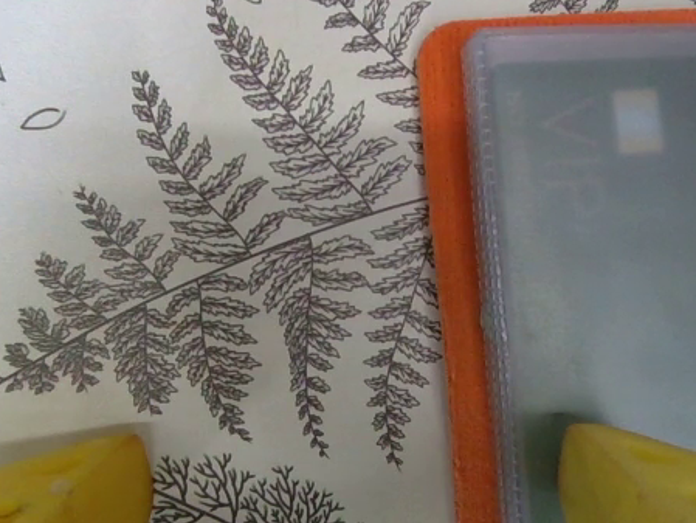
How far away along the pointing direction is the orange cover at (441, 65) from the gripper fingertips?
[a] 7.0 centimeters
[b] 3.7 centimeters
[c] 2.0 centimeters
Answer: [b]
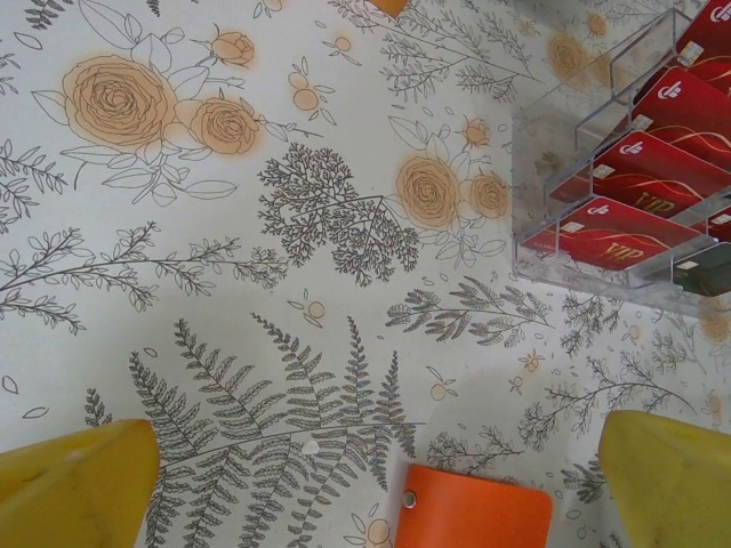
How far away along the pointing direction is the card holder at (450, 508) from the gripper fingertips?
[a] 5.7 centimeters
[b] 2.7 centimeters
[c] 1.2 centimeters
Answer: [a]
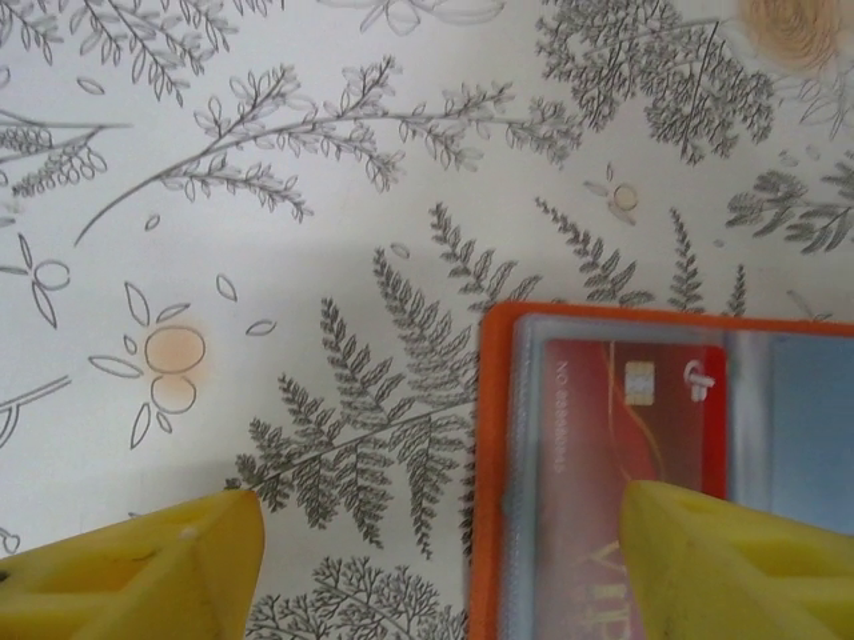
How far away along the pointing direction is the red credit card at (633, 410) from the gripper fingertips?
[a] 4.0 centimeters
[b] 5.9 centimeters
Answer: [a]
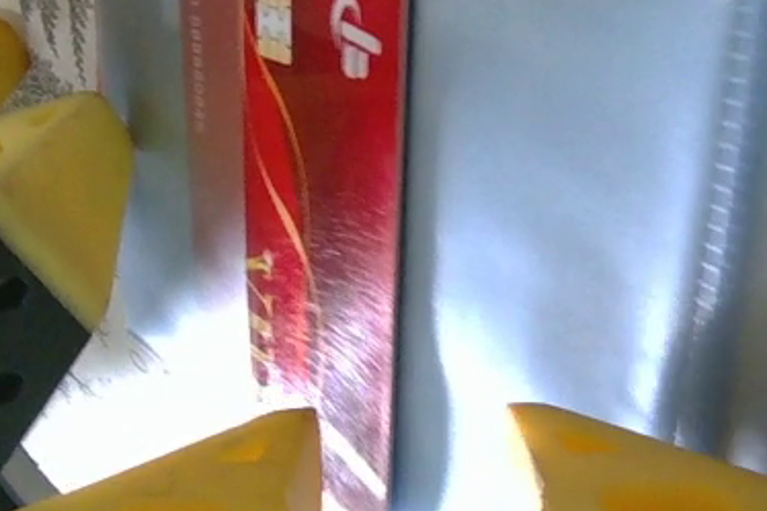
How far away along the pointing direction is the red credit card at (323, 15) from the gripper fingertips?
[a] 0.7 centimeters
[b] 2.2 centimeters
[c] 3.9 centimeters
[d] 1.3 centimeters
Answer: [c]
